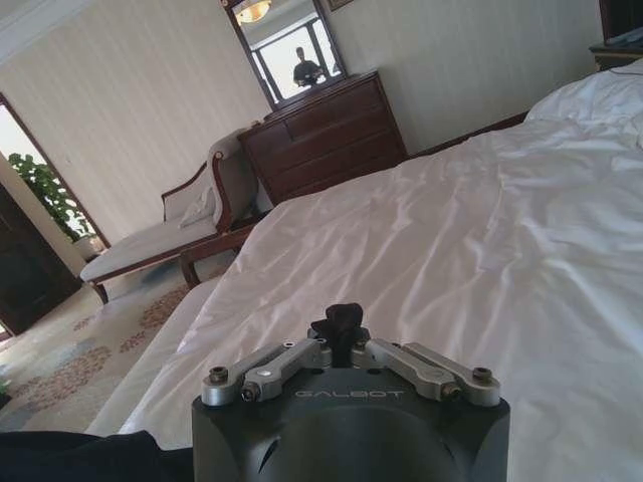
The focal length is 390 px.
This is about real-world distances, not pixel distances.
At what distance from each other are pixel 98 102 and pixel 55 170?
0.913 metres

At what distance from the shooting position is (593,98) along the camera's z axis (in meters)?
1.136

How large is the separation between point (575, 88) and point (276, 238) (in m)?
1.059

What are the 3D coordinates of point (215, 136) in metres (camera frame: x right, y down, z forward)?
(-0.910, -0.970, 3.518)

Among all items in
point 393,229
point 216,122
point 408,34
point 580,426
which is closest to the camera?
point 580,426

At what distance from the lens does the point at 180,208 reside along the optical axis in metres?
3.744

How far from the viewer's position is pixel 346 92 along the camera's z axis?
2.761 m

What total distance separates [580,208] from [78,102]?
4.071 meters

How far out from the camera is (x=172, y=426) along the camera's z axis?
2.213ft

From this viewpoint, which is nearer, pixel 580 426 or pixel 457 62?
pixel 580 426

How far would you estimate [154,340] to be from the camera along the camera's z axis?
4.763 ft

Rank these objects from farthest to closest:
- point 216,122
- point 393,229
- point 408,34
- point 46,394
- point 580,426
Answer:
point 216,122, point 408,34, point 46,394, point 393,229, point 580,426

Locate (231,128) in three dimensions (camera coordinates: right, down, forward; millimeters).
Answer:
(-754, -1026, 3467)

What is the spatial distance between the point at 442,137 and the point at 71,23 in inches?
127.35

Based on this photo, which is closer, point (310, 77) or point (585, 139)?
point (585, 139)

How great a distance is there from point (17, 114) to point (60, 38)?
92.0 centimetres

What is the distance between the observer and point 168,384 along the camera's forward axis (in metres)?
0.784

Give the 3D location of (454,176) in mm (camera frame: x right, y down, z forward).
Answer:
(411, -203, 1174)

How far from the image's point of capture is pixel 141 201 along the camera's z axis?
393.0 cm

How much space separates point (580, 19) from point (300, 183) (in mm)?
2305

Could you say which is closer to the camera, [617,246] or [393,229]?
[617,246]

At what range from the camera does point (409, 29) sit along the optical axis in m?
2.943

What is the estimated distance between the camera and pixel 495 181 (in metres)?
1.030
